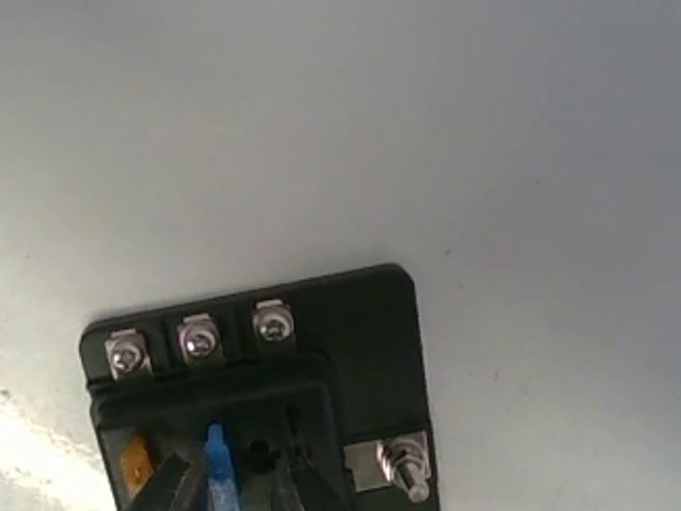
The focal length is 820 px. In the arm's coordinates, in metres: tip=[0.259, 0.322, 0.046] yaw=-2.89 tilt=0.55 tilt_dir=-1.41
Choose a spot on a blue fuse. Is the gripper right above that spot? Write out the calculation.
Blue fuse: pixel (221, 487)
Where the gripper would land: (221, 443)
Error right in the picture ≈ 0.000 m
Error up in the picture ≈ -0.008 m
Picture right, in the arm's axes = (cos(yaw), sin(yaw)) = (cos(-2.89), sin(-2.89)) = (-0.969, -0.249)
Picture up, in the arm's axes = (-sin(yaw), cos(yaw)) = (0.249, -0.969)
Move = error right * picture right + error up * picture up = 0.000 * (-0.969, -0.249) + (-0.008) * (0.249, -0.969) = (-0.002, 0.008) m
New position = tip + move = (0.259, 0.322) + (-0.002, 0.008) = (0.257, 0.330) m
Distance to move = sqrt((-0.002)^2 + 0.008^2) = 0.008 m
Lined up (within 0.02 m)? 0.008 < 0.02, so yes
